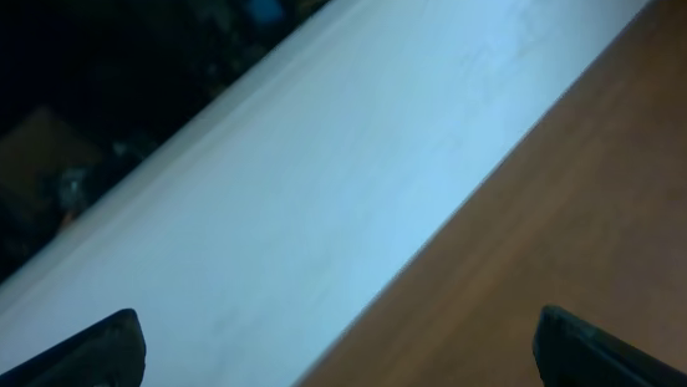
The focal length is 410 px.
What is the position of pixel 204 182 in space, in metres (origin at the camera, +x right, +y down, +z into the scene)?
(-0.170, -0.014, 0.495)

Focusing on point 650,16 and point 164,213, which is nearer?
point 164,213

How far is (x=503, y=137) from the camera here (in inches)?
27.89

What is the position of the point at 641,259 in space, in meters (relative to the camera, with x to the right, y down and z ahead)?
(0.346, 0.077, 0.467)

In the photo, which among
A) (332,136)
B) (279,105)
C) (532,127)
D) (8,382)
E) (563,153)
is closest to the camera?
(8,382)

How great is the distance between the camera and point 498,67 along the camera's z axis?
663mm

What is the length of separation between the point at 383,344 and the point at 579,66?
62.1 centimetres

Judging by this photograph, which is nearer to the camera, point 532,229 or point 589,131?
point 532,229

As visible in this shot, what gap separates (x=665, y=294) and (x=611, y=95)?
1.274 ft

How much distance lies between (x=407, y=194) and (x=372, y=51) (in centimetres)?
22.4

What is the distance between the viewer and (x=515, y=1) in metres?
0.647

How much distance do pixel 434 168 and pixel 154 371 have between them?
1.623ft

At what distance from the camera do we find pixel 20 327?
0.444 m

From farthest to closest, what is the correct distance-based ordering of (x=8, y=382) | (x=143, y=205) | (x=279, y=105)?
1. (x=279, y=105)
2. (x=143, y=205)
3. (x=8, y=382)

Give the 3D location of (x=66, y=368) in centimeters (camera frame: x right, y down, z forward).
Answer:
(-4.8, 3.0, 7.0)

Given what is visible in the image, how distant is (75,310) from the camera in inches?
18.29

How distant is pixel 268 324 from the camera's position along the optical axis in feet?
1.916

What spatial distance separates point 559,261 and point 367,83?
13.66 inches

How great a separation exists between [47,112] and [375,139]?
58.2 centimetres

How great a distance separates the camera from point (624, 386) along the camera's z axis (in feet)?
0.220

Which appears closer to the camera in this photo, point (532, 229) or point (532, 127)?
point (532, 229)

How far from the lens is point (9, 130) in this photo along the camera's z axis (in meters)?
0.716

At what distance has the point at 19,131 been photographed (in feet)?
2.290
